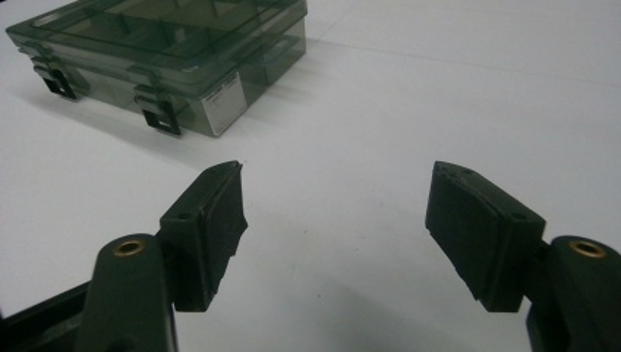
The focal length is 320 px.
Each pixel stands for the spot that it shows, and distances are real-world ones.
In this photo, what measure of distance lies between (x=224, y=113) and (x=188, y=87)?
3.2 centimetres

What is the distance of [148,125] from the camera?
21.3 cm

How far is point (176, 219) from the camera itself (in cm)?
6.8

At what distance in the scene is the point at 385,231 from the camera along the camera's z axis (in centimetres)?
15.3

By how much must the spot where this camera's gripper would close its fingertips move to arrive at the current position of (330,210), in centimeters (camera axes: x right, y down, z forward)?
(0.2, 1.1, 5.1)

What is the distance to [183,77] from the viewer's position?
17.4cm

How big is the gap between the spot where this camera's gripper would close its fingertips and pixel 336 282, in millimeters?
47

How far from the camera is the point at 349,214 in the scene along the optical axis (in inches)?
6.33

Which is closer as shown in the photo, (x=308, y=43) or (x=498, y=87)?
(x=498, y=87)

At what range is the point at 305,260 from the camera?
0.146m

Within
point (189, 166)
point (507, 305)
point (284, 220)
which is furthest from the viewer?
point (189, 166)

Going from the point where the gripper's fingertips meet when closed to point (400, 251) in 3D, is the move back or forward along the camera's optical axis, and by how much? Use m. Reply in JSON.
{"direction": "forward", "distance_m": 0.033}

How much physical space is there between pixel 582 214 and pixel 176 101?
22.6cm

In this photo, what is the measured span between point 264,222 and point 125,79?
5.26 inches

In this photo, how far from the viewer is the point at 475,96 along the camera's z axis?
218 mm

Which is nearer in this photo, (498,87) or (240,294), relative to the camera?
(240,294)

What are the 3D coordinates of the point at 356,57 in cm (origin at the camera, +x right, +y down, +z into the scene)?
(3.9, -9.8, 26.5)

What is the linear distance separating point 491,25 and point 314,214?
0.255 metres

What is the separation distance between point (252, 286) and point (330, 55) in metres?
0.206

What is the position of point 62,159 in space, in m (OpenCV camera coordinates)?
(-0.164, -0.011, 0.209)

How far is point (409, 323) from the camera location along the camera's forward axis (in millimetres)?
124

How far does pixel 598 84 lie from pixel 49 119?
39.7 centimetres

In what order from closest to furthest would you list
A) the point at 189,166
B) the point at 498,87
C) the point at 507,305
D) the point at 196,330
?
the point at 507,305, the point at 196,330, the point at 189,166, the point at 498,87

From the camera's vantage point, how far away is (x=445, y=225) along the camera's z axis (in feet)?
0.293

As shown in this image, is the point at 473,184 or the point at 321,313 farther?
the point at 321,313

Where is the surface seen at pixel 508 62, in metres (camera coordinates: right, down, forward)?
(0.153, -0.087, 0.243)

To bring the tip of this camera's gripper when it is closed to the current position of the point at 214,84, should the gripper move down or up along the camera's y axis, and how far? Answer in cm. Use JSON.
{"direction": "up", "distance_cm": 6.1}
